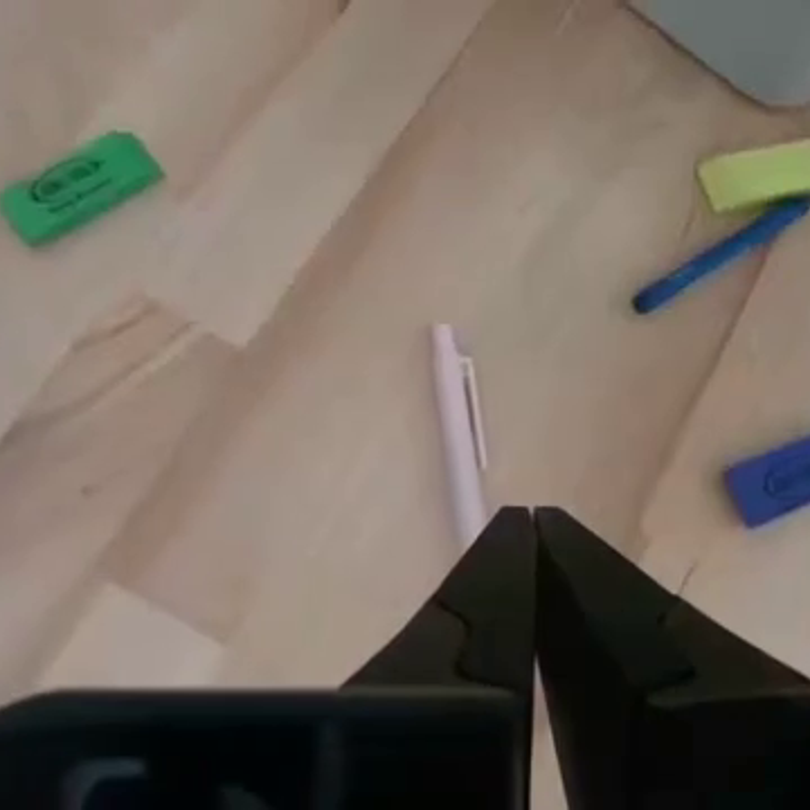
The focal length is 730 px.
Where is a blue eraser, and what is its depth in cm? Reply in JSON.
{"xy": [779, 482], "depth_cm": 24.0}
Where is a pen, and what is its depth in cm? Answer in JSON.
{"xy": [779, 217], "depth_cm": 26.8}
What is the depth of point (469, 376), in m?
0.243
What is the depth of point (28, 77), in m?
0.254
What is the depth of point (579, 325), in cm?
25.2
